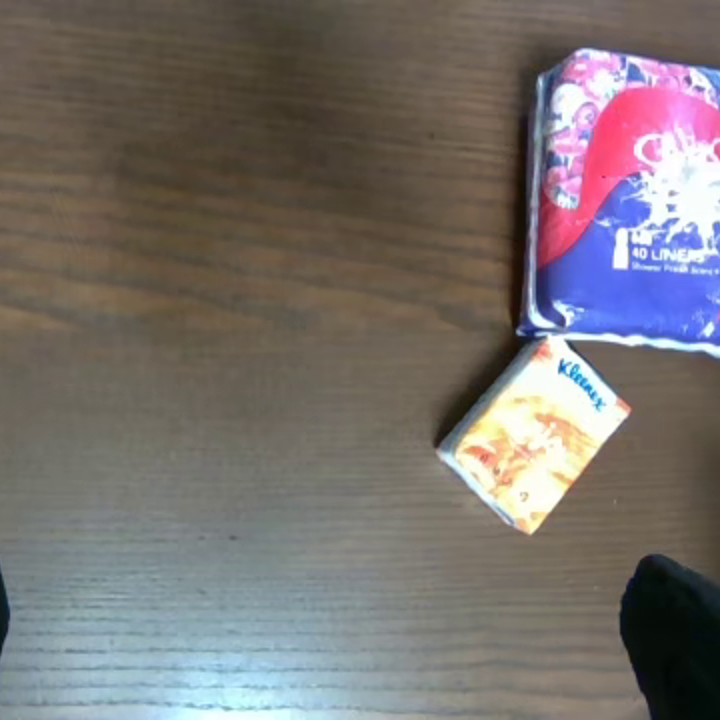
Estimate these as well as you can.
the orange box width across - 75 millimetres
